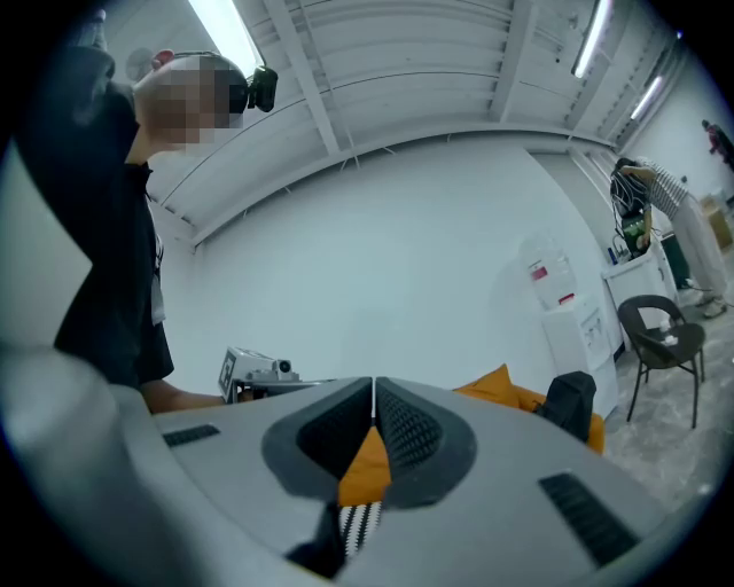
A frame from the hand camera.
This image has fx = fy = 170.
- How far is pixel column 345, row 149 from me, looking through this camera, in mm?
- 1287 mm
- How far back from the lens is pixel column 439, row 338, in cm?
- 99 cm
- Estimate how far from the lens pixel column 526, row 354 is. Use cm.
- 86 cm
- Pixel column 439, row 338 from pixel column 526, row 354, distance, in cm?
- 61 cm
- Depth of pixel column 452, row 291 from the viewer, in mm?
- 1047 mm
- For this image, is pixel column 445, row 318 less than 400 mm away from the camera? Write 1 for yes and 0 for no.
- 0
